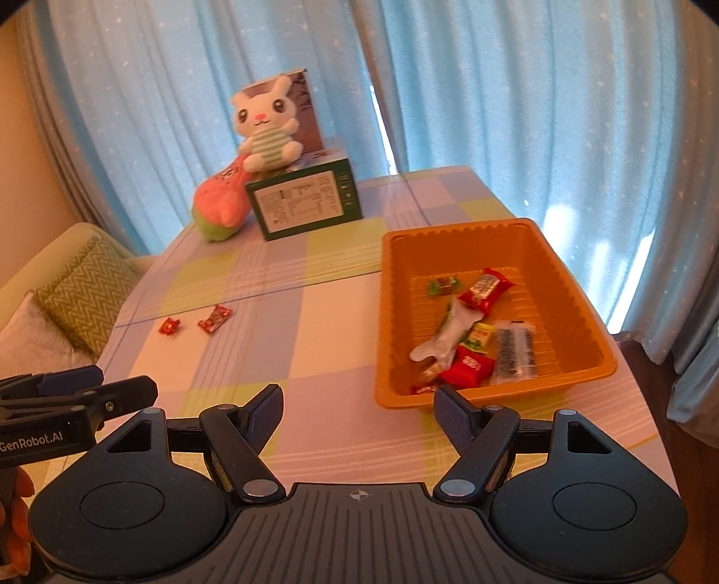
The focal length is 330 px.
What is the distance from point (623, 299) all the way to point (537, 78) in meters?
0.806

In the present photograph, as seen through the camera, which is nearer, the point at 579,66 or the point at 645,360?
the point at 579,66

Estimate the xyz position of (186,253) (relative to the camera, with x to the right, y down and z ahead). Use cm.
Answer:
(-40.7, -14.0, 72.8)

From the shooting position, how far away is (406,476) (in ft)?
0.902

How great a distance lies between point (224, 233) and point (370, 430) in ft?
1.865

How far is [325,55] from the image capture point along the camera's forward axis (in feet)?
2.091

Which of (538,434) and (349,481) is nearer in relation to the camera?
(538,434)

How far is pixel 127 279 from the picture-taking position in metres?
1.144

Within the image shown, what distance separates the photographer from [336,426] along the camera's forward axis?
1.082 feet

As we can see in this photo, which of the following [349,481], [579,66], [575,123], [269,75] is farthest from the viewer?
[269,75]

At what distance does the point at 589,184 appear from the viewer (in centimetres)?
72.4

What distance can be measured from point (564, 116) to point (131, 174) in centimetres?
154.9

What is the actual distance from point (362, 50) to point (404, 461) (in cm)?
82.7

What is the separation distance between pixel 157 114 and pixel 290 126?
0.720 meters

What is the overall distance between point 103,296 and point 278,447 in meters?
1.171

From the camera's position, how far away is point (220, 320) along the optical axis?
492mm

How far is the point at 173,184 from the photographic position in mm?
1086

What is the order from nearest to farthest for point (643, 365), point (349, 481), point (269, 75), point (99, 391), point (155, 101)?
point (99, 391)
point (349, 481)
point (269, 75)
point (155, 101)
point (643, 365)

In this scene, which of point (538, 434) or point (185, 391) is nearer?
point (538, 434)

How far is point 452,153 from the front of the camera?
814 mm

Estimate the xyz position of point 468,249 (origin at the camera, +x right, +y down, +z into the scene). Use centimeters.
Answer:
(15.5, -8.7, 44.6)

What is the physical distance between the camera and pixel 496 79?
0.632 m

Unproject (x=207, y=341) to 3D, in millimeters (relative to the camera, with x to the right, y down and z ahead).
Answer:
(-223, 45, 472)
